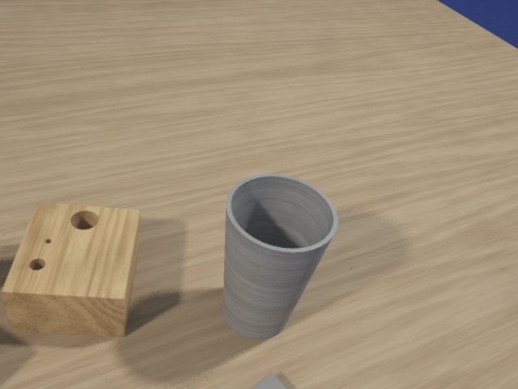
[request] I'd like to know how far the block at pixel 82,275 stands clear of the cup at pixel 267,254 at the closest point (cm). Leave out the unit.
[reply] 6.5
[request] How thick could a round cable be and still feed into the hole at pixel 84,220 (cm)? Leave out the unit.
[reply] 2.0
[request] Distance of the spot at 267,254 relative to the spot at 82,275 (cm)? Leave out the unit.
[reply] 13.1
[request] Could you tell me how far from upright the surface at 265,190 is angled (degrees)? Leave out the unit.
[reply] 6
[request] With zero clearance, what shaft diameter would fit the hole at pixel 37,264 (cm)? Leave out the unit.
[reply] 1.0
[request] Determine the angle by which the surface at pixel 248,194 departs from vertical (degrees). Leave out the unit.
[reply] 6
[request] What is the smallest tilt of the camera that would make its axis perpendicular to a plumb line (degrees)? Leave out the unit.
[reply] 40
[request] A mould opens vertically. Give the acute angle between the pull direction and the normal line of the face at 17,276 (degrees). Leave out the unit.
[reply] 0
